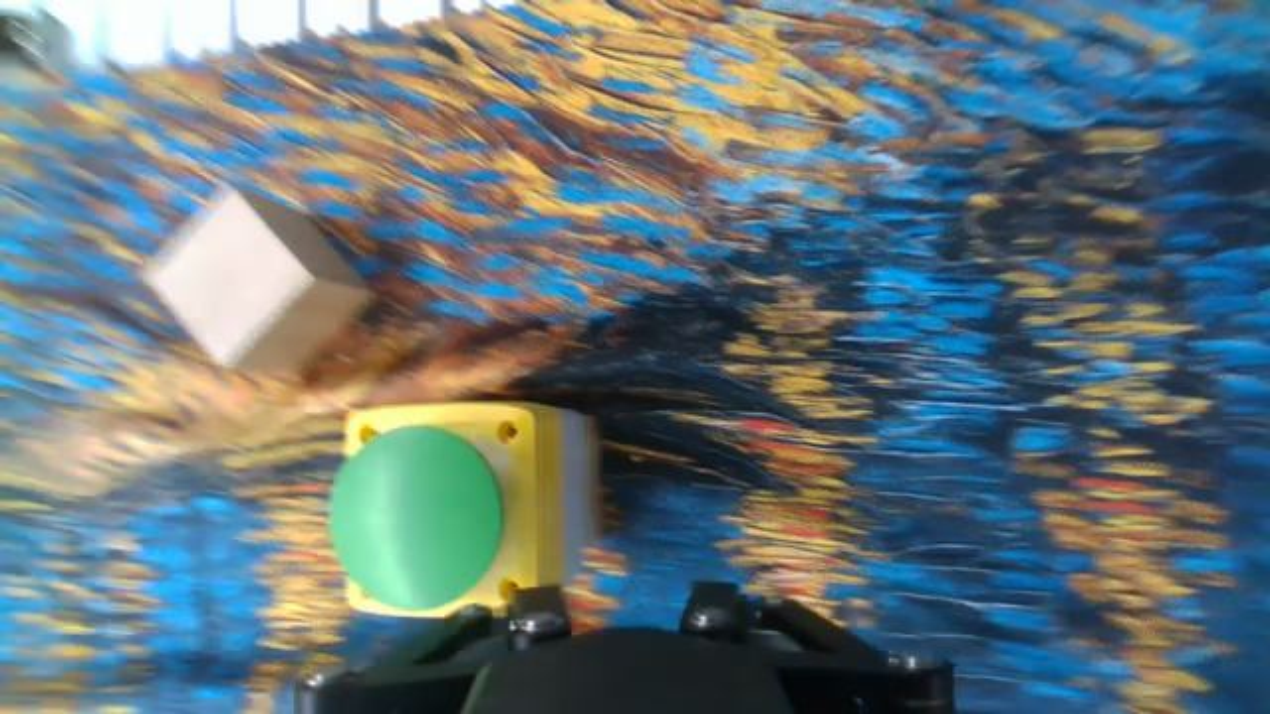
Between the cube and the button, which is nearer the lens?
the button
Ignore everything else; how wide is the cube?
3.3 in
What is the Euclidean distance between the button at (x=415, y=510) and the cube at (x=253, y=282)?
6.7 in
